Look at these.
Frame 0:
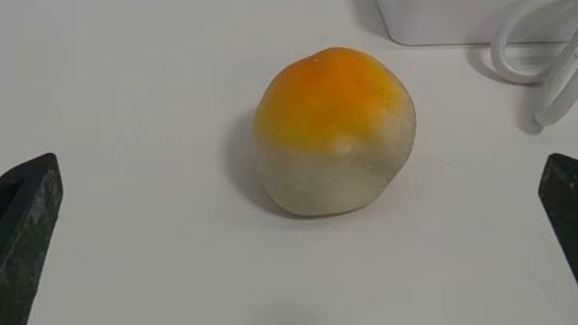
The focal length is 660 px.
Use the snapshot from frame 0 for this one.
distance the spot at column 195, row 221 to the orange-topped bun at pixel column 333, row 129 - 59mm
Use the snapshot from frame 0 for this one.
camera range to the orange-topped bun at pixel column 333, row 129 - 215mm
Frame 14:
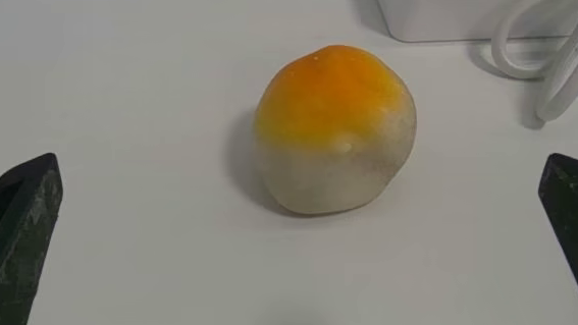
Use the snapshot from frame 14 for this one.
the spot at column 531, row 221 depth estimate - 237mm
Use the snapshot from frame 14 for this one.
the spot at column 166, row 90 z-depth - 286mm
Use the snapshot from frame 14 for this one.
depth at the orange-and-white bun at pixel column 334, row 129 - 214mm
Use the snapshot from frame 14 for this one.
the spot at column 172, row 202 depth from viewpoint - 238mm
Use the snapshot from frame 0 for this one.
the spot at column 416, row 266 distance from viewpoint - 222mm
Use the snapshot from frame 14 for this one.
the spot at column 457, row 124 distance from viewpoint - 275mm
